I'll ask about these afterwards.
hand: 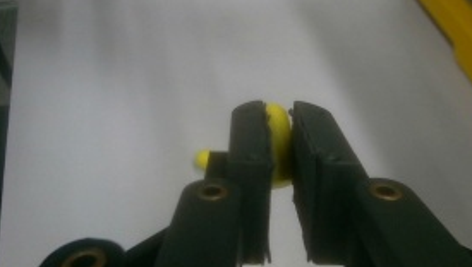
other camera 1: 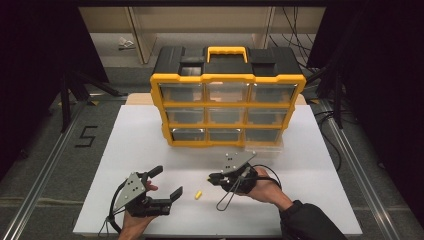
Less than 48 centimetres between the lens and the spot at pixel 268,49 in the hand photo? yes
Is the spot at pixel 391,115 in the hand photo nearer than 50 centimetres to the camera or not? yes
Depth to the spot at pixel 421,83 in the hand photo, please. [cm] around 23.7 centimetres
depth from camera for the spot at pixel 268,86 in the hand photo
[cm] around 23.3 centimetres
